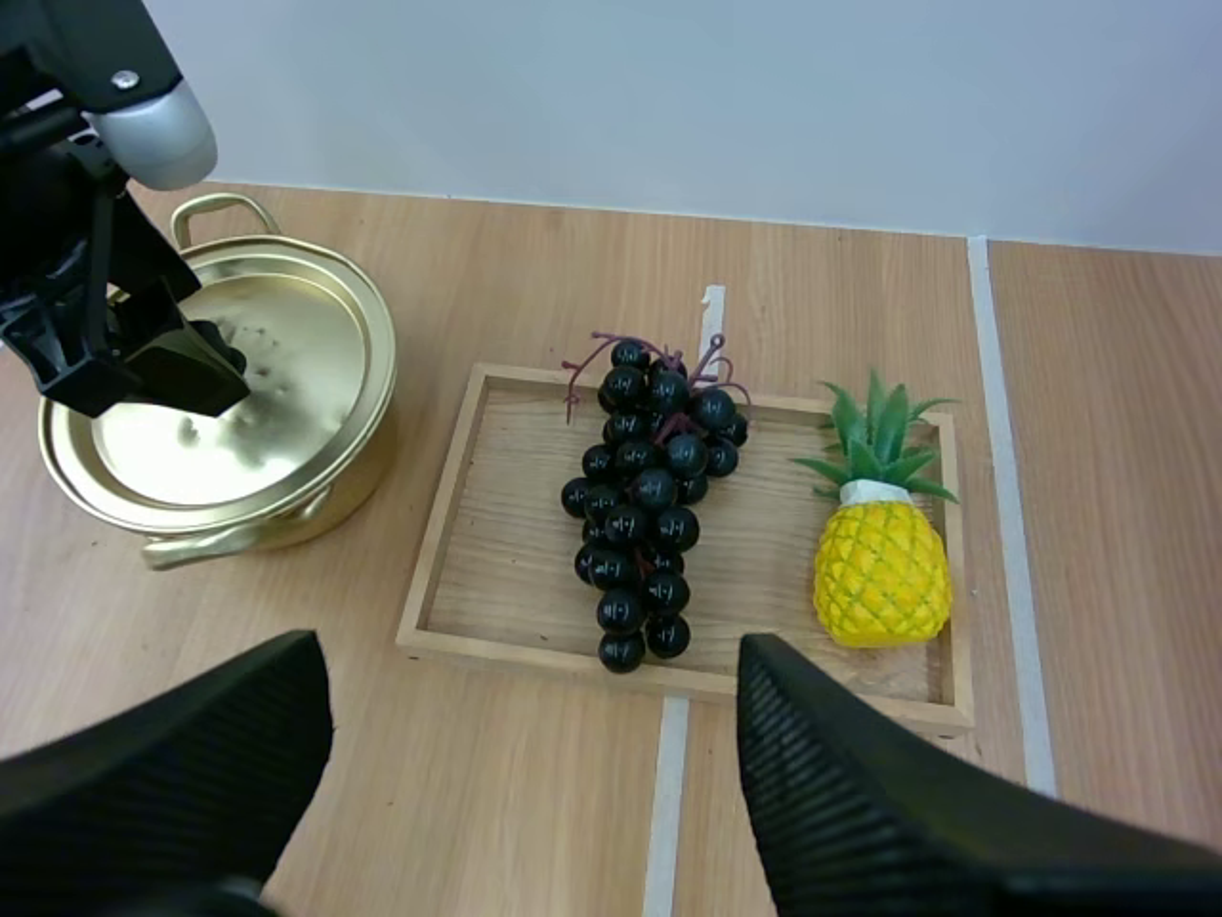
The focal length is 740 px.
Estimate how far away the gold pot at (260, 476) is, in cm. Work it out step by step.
Physical span ≈ 16.6 cm
Edge pixels: (145, 535), (340, 256)
Span in pixels = √((340 − 145)² + (535 − 256)²) = 340 px
Depth = focal length × physical span ÷ span in pixels = 740 × 16.6 ÷ 340 = 36.1 cm
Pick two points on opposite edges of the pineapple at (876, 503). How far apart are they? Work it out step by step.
Physical span ≈ 12.0 cm
Edge pixels: (870, 386), (884, 644)
Span in pixels = √((884 − 870)² + (644 − 386)²) = 258 px
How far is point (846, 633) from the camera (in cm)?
31.7
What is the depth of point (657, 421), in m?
0.371
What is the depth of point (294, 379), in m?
0.353
